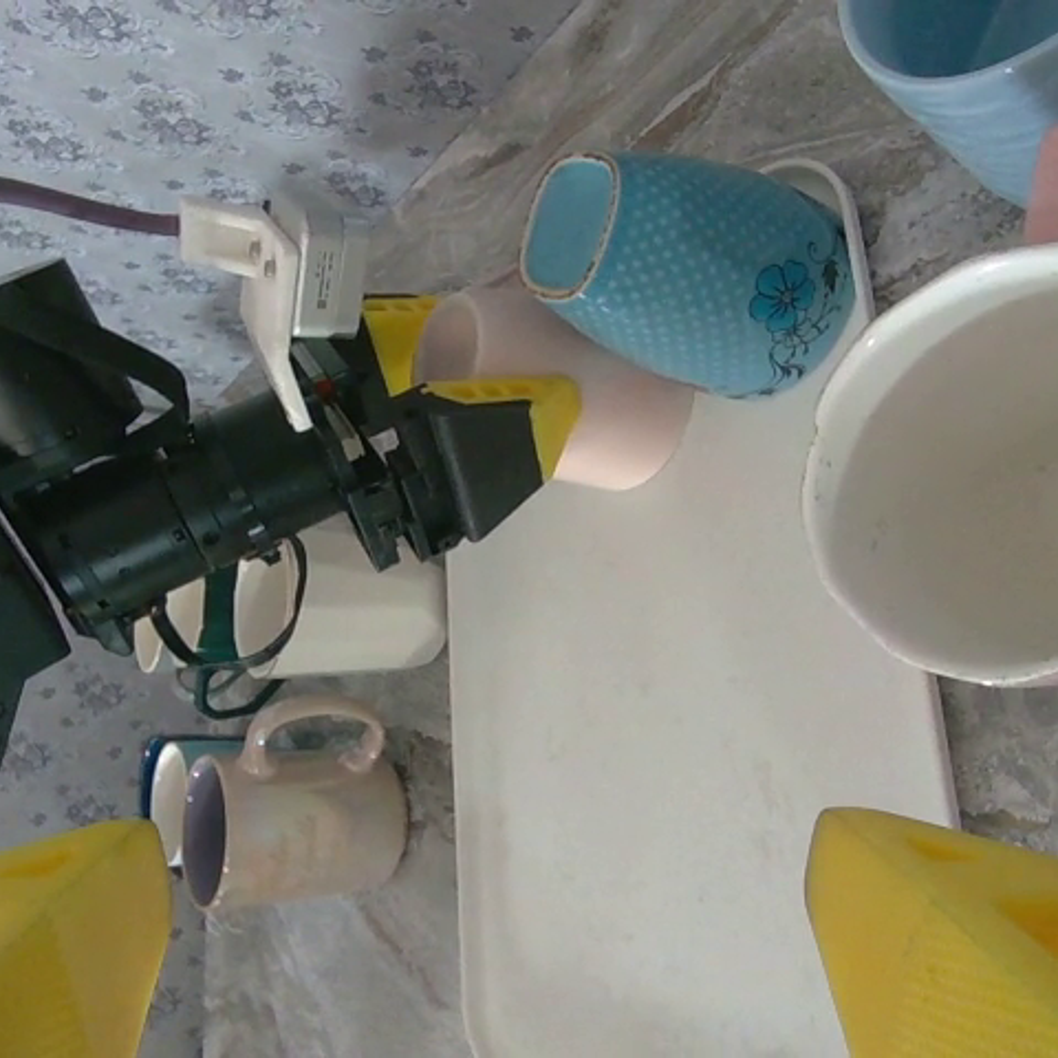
If a vertical line is drawn on the image halfway between the handle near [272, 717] and the mug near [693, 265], is the mug to its left or right?
(A) right
(B) left
Answer: A
Assuming identical actual sizes, which would cover fewer pixels: the mug or the handle?
(A) the handle
(B) the mug
Answer: A
If a background remover erased everything farther away than the nearer of the handle and the mug, would the handle be erased?
(A) no
(B) yes
Answer: B
Measuring sideways from the handle, which edge of the frame, right or left, could a ruler reach in the shortest distance?
(A) left
(B) right
Answer: A
If the left and right halves of the photo were swapped, would the mug end up in the right half?
(A) yes
(B) no
Answer: B
